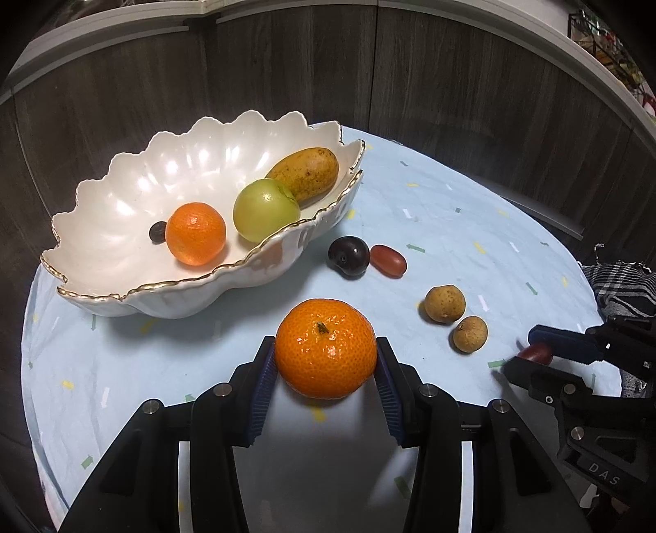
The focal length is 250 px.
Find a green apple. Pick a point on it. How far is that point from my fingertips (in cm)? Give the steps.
Where the fingertips would meet: pixel (324, 344), depth ≈ 13.1 cm
Green apple: pixel (265, 206), depth ≈ 15.3 cm
Forward = object depth − fingertip depth = 15.3 − 13.1 = 2.2 cm
Right of the fingertips ≈ -3.8 cm
Down from the fingertips ≈ -8.1 cm
Straight-line distance = √(forward² + right² + down²) = √(2.2² + (-3.8)² + (-8.1)²) = 9.2 cm
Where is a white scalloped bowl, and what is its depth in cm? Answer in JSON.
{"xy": [133, 199], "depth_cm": 20.5}
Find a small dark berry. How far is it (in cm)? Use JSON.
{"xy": [158, 230], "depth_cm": 17.8}
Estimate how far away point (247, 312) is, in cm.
15.3
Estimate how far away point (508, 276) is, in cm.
17.5
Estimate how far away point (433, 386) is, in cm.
7.7
